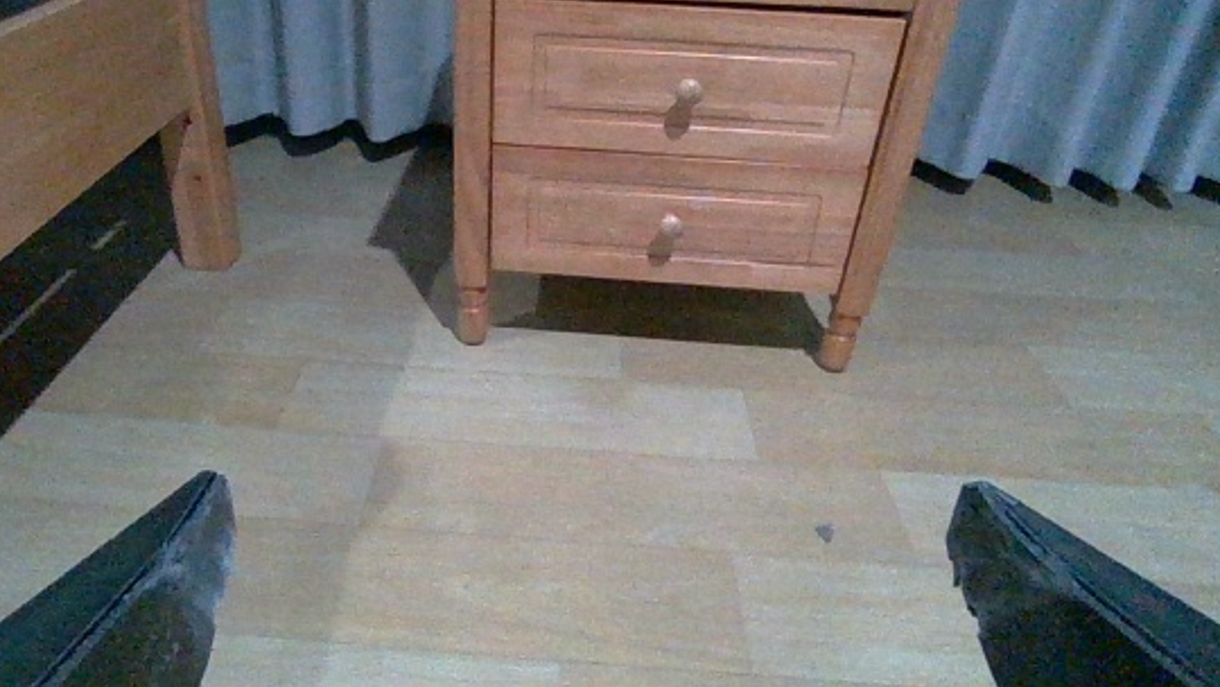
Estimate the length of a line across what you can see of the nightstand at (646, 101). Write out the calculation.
Actual span ~ 42.7 cm
Endpoints: (454, 87), (923, 122)
Apparent span = sqrt((923 - 454)**2 + (122 - 87)**2) = 470 px
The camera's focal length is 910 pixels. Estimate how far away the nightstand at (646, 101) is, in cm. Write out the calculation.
Distance = focal length * actual span / apparent span = 910 * 42.7 / 470 = 82.7 cm
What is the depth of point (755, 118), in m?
0.828
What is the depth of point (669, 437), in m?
0.907
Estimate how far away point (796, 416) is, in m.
0.936
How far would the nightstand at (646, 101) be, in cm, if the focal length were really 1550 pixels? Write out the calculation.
Distance = focal length * actual span / apparent span = 1550 * 42.7 / 470 = 140.8 cm
